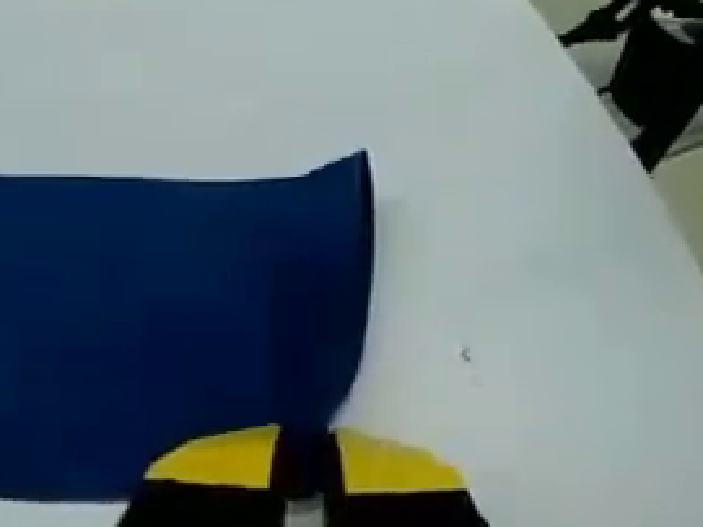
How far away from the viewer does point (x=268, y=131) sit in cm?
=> About 16.0 cm.
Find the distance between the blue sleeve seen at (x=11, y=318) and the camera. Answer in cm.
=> About 11.8 cm.
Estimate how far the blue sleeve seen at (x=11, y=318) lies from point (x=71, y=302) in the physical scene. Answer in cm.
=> About 1.7 cm.
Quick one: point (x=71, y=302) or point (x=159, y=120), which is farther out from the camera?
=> Point (x=159, y=120).
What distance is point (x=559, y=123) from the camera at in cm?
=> About 16.9 cm.
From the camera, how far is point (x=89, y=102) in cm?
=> About 16.1 cm.
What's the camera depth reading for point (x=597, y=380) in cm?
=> About 13.0 cm.
